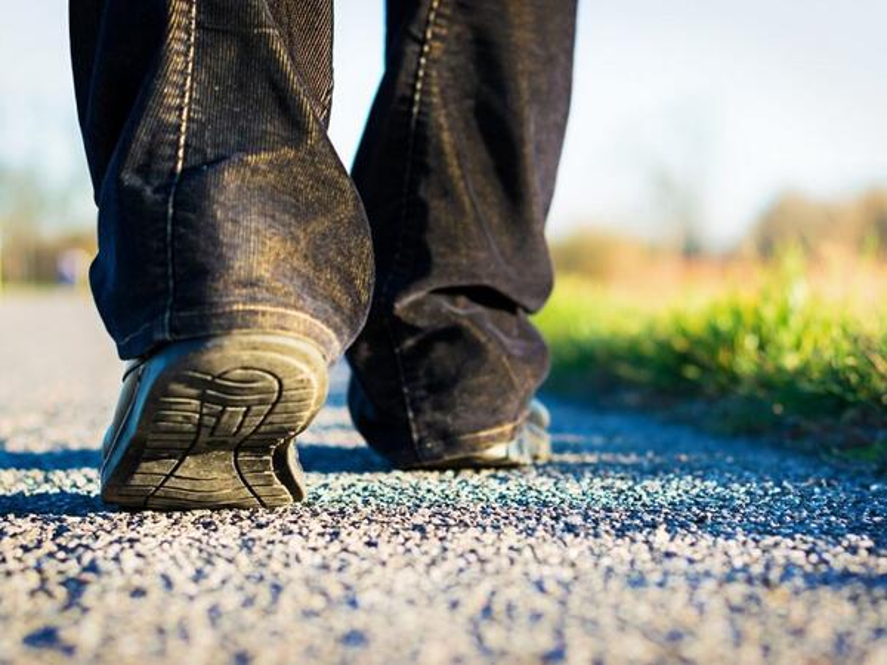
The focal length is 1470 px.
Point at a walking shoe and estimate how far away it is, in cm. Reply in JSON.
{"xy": [215, 424], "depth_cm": 68.3}
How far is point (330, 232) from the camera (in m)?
0.715
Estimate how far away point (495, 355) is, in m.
0.887
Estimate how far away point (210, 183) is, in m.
0.683
